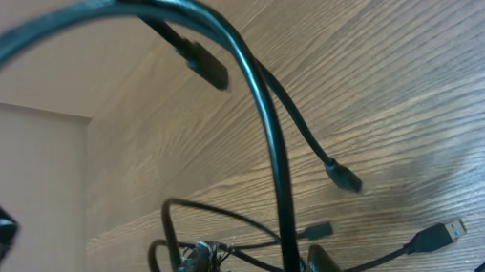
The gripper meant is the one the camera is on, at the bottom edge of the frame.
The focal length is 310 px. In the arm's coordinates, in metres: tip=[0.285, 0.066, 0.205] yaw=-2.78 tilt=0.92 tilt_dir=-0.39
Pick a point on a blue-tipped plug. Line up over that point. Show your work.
Blue-tipped plug: pixel (446, 232)
Where the gripper would land: (452, 217)
Gap right in the image ≈ -0.006 m
Gap up in the image ≈ -0.012 m
Image right, in the arm's axes = (cos(yaw), sin(yaw)) = (cos(-2.78), sin(-2.78)) = (-0.935, -0.354)
Image up, in the arm's axes = (-sin(yaw), cos(yaw)) = (0.354, -0.935)
Move = gap right × image right + gap up × image up = -0.006 × (-0.935, -0.354) + (-0.012) × (0.354, -0.935) = (0.001, 0.013) m
Goal = tip + move = (0.285, 0.066) + (0.001, 0.013) = (0.286, 0.079) m
Distance to move = √(0.001² + 0.013²) = 0.013 m
Already lined up (within 0.02 m)? 0.013 < 0.02, so yes
